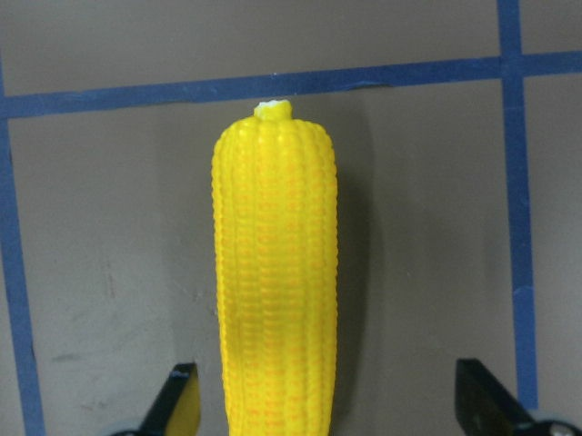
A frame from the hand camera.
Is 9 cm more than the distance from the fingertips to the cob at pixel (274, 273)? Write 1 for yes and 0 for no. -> 1
